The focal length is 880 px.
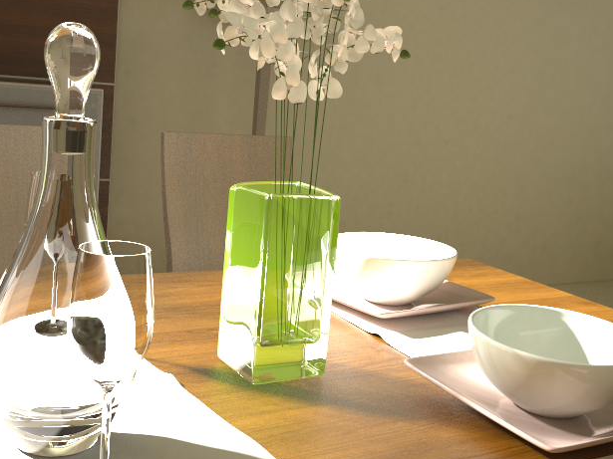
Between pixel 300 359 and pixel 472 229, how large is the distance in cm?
395

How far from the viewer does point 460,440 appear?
3.37 feet

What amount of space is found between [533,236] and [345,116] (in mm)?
1574

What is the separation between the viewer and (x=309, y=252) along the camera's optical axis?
3.76 feet

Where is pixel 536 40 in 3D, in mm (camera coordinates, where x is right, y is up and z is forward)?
(1311, 1079, 4955)

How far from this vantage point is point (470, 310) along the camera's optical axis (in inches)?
62.8

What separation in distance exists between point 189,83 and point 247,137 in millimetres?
1836

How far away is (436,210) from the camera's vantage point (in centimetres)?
483

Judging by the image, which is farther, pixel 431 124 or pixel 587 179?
pixel 587 179

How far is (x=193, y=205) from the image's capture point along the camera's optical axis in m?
2.13

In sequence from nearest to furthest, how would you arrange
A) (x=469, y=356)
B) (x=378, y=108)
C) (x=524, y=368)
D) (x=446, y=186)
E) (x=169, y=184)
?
(x=524, y=368)
(x=469, y=356)
(x=169, y=184)
(x=378, y=108)
(x=446, y=186)

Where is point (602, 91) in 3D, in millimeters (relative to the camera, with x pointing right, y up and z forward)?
(1814, 850, 5311)

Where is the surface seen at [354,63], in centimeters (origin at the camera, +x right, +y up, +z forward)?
(24, 83, 437)

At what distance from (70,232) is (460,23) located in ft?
13.4

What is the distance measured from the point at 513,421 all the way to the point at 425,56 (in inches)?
146

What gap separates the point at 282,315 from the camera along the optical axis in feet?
3.76

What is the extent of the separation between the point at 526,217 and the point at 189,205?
3465mm

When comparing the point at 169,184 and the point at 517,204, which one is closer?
the point at 169,184

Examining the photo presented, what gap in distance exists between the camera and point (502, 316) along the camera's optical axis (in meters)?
1.21

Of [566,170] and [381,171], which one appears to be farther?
[566,170]

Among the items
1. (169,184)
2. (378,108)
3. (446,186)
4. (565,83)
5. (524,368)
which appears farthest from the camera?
(565,83)

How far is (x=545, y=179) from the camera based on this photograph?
5216 mm

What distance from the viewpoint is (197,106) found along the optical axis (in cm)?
400
